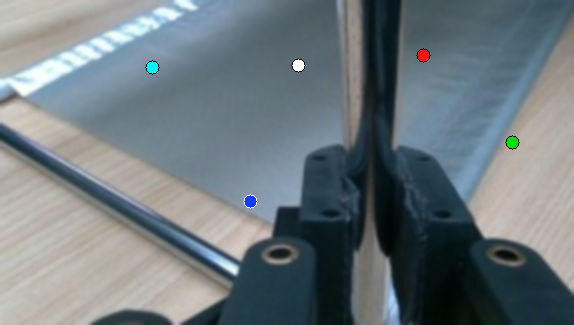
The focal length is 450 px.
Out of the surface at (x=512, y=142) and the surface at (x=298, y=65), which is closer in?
surface at (x=512, y=142)
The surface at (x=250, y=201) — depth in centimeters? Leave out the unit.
19.4
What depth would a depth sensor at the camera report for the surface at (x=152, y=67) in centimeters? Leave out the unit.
29.6
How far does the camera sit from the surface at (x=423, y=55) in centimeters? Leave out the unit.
27.6
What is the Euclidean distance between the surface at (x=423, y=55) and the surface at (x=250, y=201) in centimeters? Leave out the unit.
15.4
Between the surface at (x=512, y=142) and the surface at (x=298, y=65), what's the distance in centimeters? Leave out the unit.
13.4
